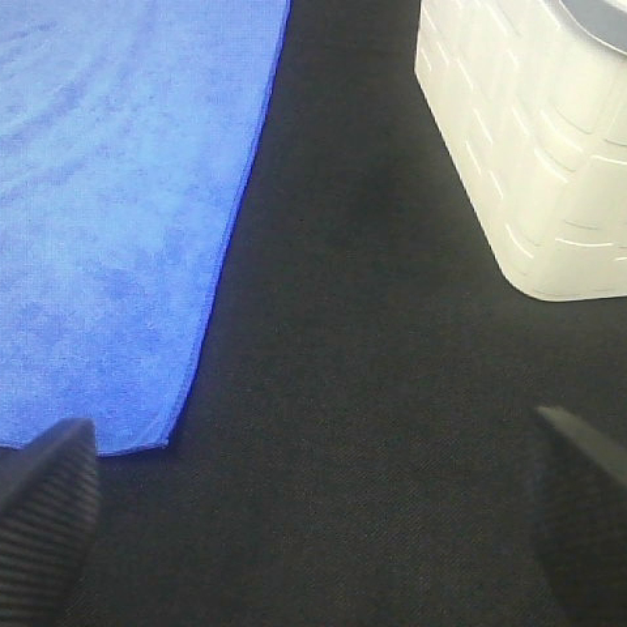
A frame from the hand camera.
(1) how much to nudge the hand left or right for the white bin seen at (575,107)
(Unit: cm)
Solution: 14cm right
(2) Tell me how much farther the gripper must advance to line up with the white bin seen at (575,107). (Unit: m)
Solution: about 0.24m
